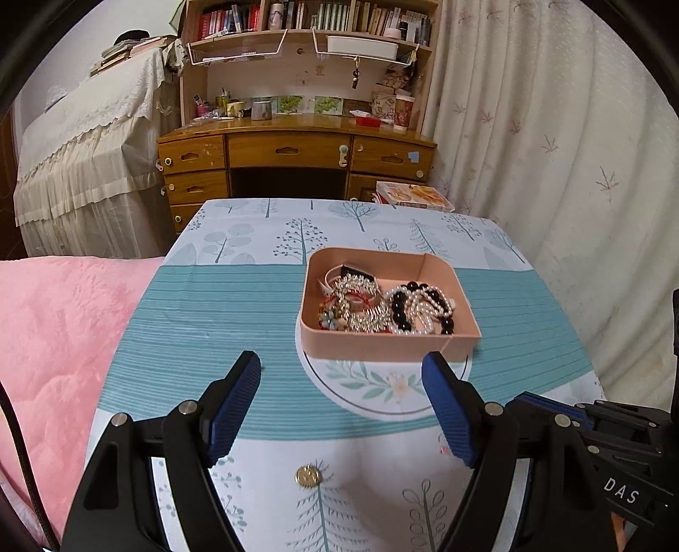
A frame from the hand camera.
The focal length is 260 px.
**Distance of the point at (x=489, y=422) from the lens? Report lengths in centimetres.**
Roughly 6.4 cm.

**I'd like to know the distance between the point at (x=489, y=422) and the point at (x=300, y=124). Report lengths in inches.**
Roughly 43.5 in.

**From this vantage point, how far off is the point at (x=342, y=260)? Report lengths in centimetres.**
Roughly 32.1 cm.

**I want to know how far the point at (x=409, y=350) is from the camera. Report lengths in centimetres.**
Roughly 24.0 cm.

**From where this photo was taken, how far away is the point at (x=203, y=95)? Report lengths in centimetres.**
Roughly 100.2 cm.

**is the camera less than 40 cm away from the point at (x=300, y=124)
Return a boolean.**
False

